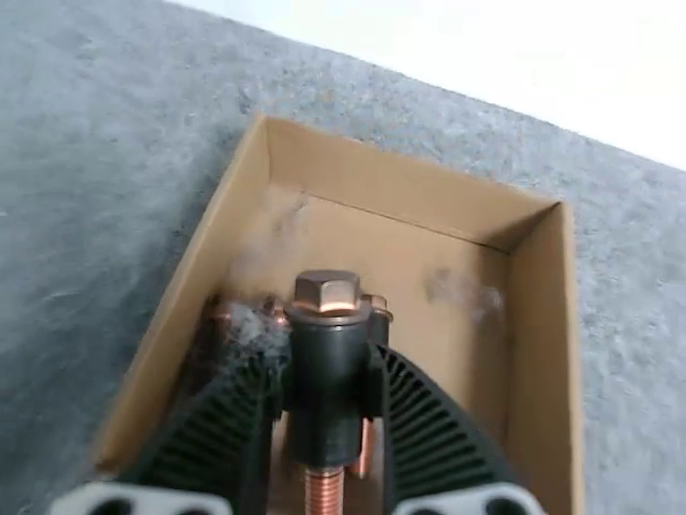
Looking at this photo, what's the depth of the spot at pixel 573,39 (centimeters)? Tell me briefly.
29.0 centimeters from the camera.
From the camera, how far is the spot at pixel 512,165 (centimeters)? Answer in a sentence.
That's 30.9 centimeters.
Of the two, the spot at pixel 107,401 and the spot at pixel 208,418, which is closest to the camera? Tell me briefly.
Looks like the spot at pixel 208,418.
